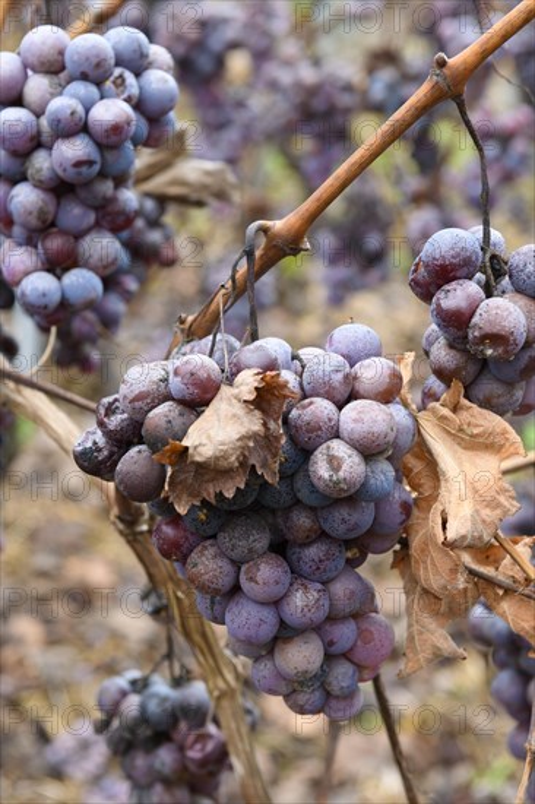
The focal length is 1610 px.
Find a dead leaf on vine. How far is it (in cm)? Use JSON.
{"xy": [231, 440], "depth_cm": 38.3}
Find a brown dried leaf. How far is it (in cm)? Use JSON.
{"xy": [469, 467], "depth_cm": 43.3}
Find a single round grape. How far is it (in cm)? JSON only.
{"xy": [456, 309], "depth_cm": 41.9}
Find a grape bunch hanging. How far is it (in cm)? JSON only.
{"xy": [285, 519], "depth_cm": 41.3}
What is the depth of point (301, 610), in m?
0.41
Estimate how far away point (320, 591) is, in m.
0.42
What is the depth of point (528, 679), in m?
0.55
